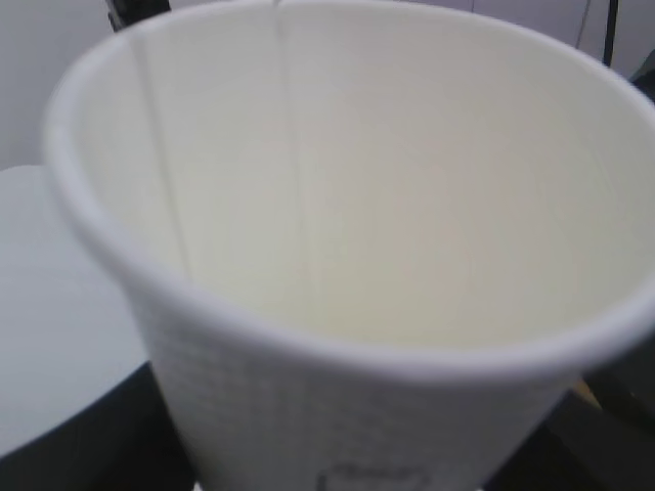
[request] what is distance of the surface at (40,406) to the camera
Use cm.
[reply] approx. 34.5 cm
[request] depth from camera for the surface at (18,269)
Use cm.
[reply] approx. 46.0 cm
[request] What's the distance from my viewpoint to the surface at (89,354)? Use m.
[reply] approx. 0.382 m
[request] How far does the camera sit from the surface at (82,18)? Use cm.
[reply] approx. 54.3 cm
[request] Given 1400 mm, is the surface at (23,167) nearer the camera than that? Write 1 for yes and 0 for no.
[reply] 1
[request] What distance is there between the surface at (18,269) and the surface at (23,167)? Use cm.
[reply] approx. 20.1 cm
